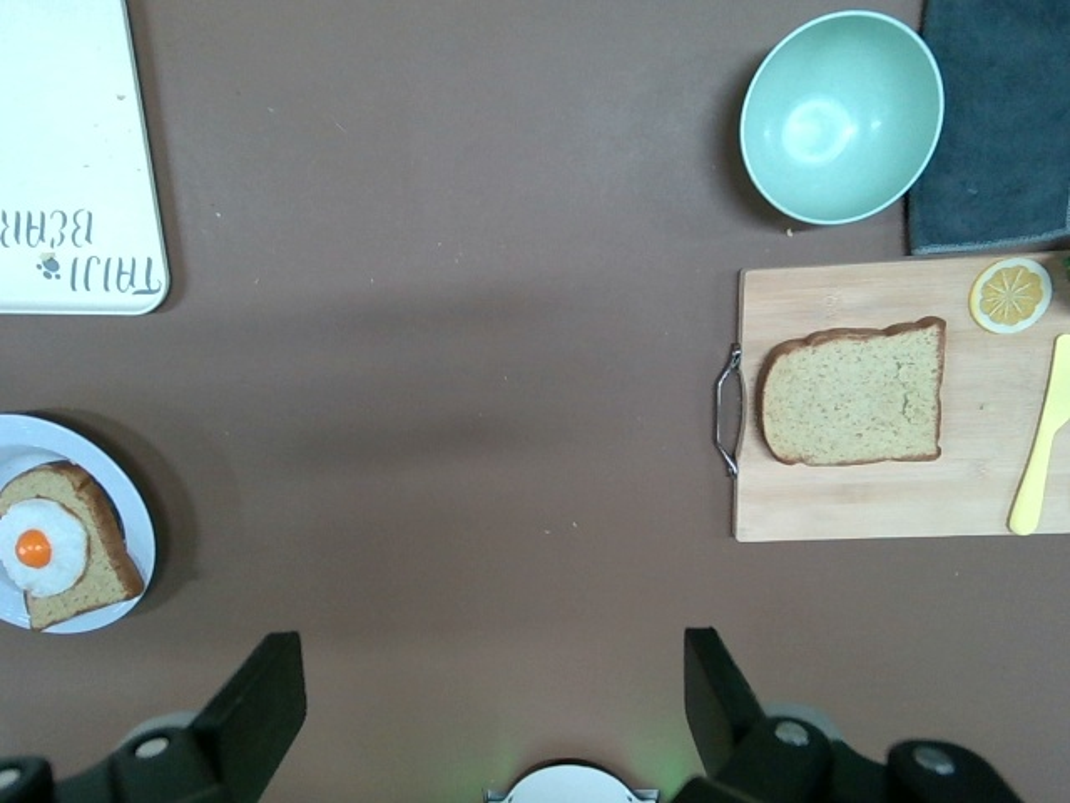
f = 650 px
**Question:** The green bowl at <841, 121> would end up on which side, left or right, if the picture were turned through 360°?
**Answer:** Right.

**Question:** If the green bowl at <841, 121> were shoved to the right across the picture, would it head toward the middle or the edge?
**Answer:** The edge.

